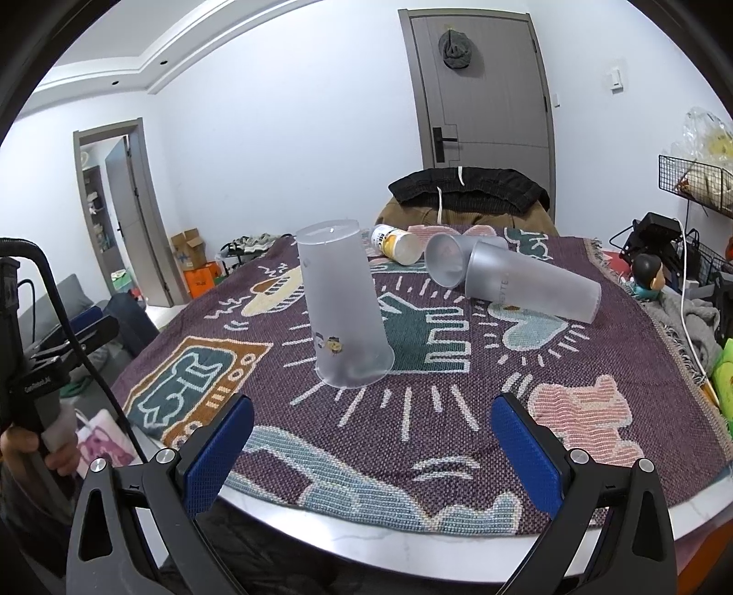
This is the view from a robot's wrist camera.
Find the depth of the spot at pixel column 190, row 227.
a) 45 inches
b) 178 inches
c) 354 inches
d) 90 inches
d
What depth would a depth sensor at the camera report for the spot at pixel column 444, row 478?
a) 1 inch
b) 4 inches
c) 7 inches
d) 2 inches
c
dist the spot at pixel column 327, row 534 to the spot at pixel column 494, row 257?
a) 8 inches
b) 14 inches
b
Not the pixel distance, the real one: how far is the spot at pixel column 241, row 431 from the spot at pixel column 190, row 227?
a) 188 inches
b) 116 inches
b
